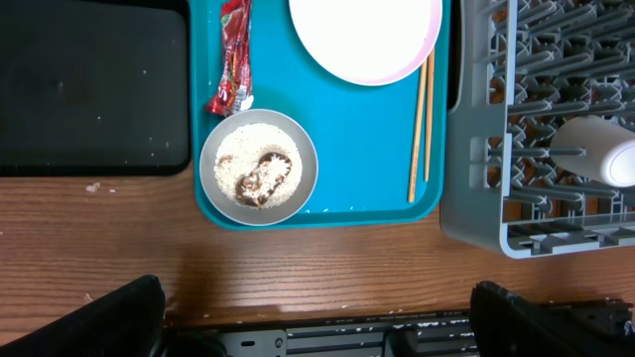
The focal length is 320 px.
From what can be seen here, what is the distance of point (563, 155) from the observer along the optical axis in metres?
0.396

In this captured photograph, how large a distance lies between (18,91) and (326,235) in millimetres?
355

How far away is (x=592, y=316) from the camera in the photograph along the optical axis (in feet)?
1.570

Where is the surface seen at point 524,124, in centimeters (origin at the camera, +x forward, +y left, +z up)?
(41.7, -26.8, 7.2)

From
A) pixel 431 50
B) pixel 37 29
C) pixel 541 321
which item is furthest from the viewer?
pixel 431 50

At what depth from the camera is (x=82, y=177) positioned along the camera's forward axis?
1.101 ft

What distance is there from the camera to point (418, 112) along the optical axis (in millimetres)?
410

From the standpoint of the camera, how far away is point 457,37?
392 mm

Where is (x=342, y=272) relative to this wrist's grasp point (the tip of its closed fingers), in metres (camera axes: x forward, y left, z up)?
(0.316, -0.032, -0.084)

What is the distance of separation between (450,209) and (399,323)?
16.1cm

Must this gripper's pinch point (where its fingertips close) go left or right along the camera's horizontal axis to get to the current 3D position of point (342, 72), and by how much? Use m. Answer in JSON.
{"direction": "right", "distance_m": 0.029}

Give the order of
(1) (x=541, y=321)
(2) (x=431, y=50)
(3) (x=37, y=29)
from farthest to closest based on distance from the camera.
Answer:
(2) (x=431, y=50) → (3) (x=37, y=29) → (1) (x=541, y=321)

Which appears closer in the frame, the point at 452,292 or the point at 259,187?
the point at 259,187

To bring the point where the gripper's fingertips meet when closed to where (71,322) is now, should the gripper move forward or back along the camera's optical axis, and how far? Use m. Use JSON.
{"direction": "back", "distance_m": 0.031}

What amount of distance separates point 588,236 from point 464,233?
0.505 ft

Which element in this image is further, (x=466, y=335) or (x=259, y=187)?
(x=466, y=335)

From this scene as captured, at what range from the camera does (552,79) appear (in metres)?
0.439

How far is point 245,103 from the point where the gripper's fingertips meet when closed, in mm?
300

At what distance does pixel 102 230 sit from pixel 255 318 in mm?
199

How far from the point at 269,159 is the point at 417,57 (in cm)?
22.4

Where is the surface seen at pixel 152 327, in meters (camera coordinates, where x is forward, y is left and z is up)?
(0.090, 0.047, -0.042)

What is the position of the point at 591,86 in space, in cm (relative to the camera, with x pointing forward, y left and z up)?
(45.2, -38.7, 13.2)

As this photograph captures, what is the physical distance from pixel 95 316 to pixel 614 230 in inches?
22.03

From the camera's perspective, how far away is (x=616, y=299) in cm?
51.7

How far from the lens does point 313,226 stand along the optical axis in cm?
37.6

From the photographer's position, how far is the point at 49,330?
0.201 ft

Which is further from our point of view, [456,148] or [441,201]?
[441,201]
